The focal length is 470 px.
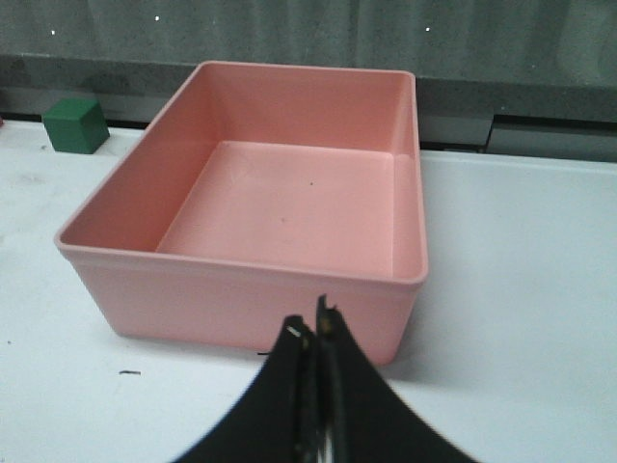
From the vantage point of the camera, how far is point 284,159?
0.564 meters

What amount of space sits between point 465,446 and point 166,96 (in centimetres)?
49.1

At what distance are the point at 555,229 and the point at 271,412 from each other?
1.546ft

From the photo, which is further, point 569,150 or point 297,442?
point 569,150

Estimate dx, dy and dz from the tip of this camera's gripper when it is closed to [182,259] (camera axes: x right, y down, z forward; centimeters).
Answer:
(-7.9, -0.7, 17.7)

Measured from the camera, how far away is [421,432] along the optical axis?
6.7cm

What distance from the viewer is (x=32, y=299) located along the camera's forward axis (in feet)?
1.318

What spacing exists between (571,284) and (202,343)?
1.035ft

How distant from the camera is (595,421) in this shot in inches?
12.60

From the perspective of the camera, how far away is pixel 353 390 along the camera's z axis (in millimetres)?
79

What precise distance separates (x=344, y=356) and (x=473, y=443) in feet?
0.878

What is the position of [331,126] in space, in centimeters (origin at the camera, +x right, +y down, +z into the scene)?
(3.0, -11.1, 56.3)

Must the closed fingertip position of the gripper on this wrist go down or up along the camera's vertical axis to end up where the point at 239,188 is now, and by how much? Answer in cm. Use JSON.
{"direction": "up", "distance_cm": 6.7}

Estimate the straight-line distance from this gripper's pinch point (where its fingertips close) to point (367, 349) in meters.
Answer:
0.230

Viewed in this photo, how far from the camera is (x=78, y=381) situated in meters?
0.344

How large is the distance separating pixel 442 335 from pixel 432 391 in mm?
51

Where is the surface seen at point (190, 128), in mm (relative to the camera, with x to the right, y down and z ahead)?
(-122, -97, 503)

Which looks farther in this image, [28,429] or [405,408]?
[28,429]

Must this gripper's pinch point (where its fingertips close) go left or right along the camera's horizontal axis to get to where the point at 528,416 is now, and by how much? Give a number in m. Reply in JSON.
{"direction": "right", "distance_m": 0.147}

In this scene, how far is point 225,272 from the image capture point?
29.6 cm

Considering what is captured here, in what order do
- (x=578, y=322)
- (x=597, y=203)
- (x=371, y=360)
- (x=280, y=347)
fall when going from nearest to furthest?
(x=280, y=347) → (x=371, y=360) → (x=578, y=322) → (x=597, y=203)

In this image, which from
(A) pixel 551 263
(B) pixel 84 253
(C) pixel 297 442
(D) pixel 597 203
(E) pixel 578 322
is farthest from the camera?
(D) pixel 597 203

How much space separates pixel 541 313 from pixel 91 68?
54.9 cm

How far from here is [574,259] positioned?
438 mm

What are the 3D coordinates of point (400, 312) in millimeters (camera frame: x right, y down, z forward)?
(60, 58, 300)

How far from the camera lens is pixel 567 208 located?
496 mm

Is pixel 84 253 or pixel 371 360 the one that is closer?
pixel 84 253
